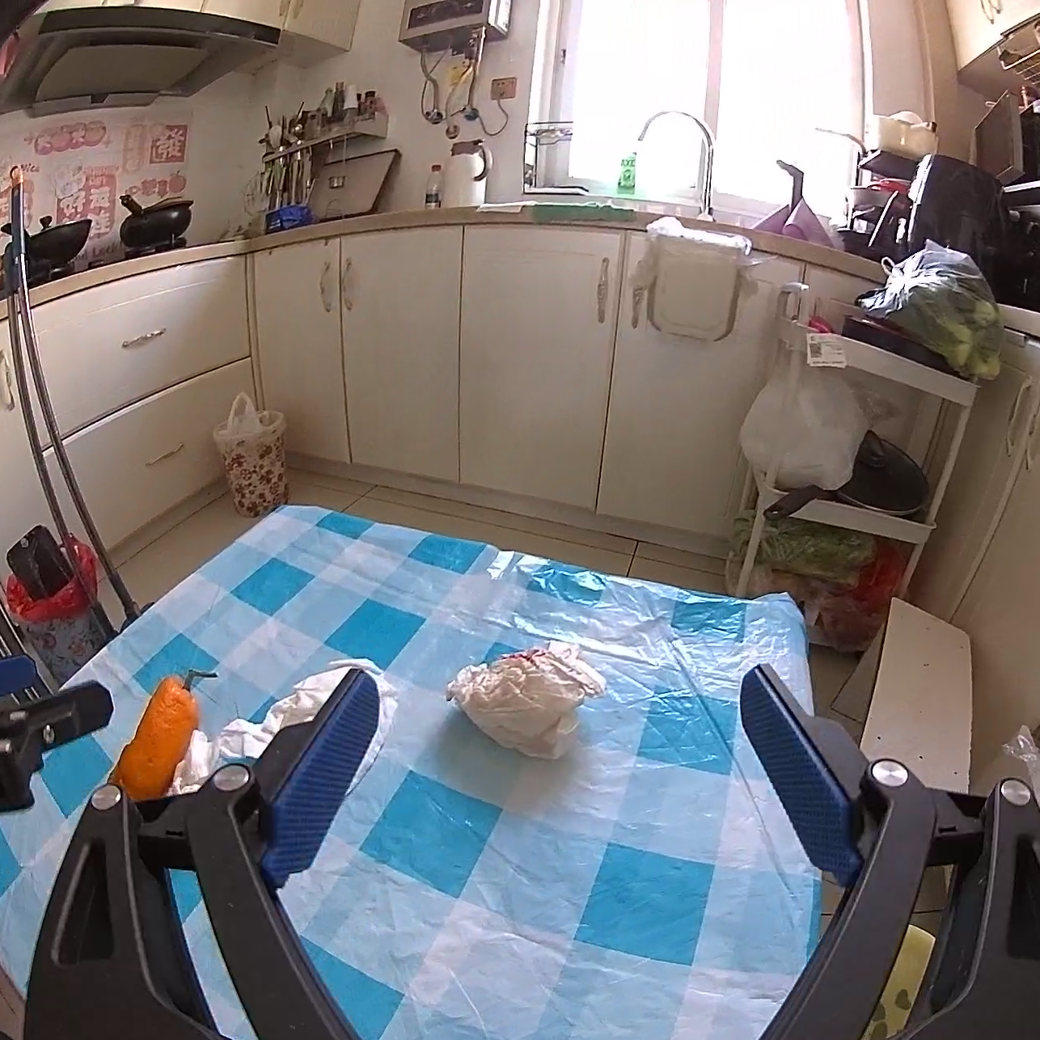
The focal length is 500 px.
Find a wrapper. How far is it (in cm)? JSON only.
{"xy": [524, 702], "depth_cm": 24.8}
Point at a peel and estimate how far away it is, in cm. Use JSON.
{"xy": [160, 737], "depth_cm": 19.6}
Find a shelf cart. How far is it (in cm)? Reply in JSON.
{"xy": [894, 367], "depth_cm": 61.0}
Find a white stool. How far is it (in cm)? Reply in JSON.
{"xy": [920, 688], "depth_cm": 51.4}
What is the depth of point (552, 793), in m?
0.24
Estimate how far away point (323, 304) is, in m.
1.12
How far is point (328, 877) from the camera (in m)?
0.18
